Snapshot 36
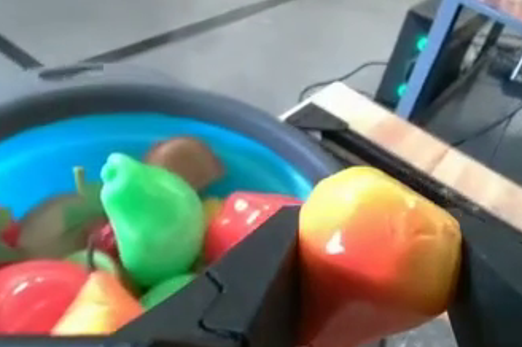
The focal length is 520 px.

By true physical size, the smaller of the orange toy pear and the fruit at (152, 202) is the orange toy pear.
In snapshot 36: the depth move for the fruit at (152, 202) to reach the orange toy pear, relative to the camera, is closer
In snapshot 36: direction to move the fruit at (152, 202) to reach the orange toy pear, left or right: right
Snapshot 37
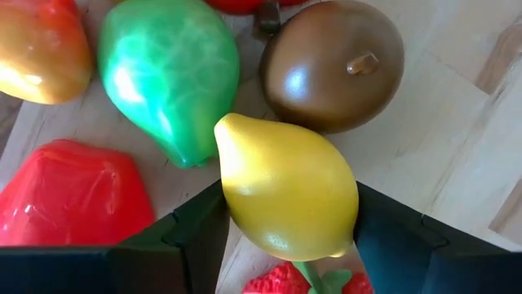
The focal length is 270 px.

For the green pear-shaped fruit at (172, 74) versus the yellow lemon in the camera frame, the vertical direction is up.
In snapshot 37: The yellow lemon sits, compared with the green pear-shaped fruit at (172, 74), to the right in the photo.
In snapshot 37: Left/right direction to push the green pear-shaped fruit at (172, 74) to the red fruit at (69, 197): left.
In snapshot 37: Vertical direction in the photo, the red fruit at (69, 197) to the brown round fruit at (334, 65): up.
